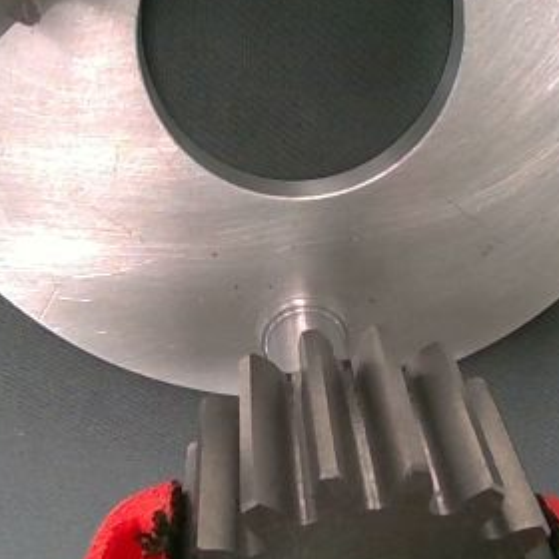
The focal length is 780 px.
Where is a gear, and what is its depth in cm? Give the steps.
Location: (370, 532)
Edges: (192, 517), (542, 517)
Apparent size = 542 - 192 = 350 px
True size: about 3.6 cm
Distance = focal length * true size / apparent size = 780 * 3.6 / 350 = 8.0 cm
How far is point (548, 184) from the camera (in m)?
0.132
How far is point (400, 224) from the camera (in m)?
0.135
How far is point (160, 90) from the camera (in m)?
0.126
